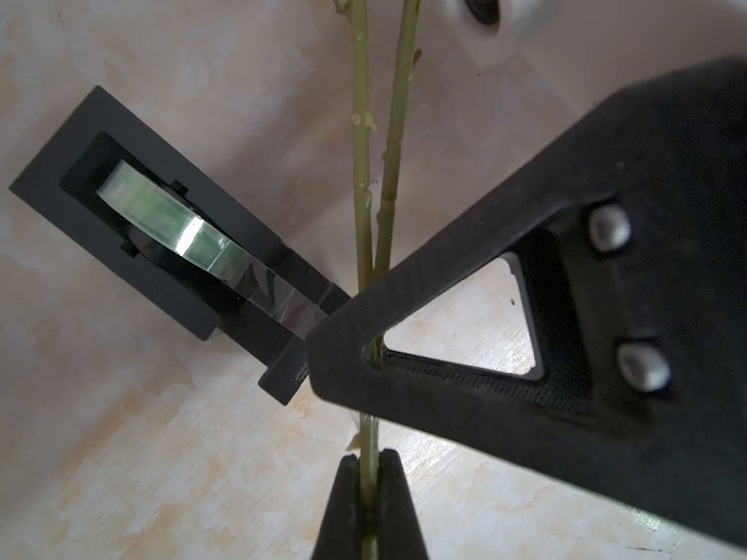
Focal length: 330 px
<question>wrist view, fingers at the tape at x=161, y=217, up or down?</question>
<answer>Up.</answer>
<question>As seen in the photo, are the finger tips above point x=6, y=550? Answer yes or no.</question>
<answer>Yes.</answer>
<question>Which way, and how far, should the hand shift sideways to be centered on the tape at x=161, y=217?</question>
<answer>Left by 0.062 metres.</answer>
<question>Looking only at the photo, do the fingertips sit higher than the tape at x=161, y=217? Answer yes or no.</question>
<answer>No.</answer>
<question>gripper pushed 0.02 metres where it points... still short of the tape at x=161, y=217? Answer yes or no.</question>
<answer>Yes.</answer>
